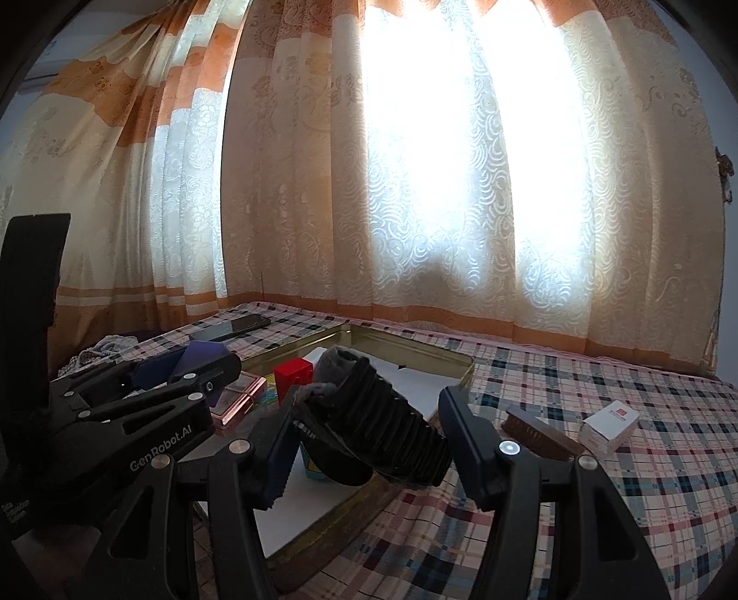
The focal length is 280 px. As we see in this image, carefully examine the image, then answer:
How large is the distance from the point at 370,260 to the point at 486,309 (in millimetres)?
233

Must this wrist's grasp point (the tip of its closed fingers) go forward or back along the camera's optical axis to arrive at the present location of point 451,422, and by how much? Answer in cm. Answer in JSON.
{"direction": "back", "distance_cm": 3.7}

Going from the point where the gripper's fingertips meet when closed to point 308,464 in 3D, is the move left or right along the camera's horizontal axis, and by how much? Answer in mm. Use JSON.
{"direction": "left", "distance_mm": 47}

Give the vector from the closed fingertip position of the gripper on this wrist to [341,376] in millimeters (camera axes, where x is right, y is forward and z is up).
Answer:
(-11, -45, 19)

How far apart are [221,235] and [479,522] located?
0.758 metres

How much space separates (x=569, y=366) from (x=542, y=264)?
17.1cm

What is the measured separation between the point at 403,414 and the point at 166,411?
0.304ft

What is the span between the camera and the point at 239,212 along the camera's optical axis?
0.615 metres

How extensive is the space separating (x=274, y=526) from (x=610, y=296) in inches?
21.32

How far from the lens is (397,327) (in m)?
0.529

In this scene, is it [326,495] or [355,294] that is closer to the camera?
[326,495]

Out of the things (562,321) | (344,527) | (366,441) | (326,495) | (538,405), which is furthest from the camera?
(562,321)

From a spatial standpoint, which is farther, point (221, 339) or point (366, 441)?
point (221, 339)

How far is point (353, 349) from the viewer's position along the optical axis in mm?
403

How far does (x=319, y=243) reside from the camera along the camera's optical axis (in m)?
0.578

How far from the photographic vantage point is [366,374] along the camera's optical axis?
8.9 cm

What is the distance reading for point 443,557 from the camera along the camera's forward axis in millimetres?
128

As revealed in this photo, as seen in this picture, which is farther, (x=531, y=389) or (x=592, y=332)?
(x=592, y=332)

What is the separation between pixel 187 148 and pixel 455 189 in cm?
77.1

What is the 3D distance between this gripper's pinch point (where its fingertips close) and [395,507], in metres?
0.111

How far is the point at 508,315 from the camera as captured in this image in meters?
0.453

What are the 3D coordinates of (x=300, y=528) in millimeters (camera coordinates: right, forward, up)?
(-48, 148, -141)

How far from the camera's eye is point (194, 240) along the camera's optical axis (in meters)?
0.698

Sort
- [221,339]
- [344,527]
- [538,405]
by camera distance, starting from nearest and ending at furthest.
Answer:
[344,527], [538,405], [221,339]

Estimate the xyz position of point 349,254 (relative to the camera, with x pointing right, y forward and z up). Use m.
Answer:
(-0.044, 0.544, 0.125)

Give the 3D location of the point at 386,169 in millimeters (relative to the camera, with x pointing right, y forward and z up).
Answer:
(25, 455, 265)

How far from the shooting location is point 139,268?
92.5 cm
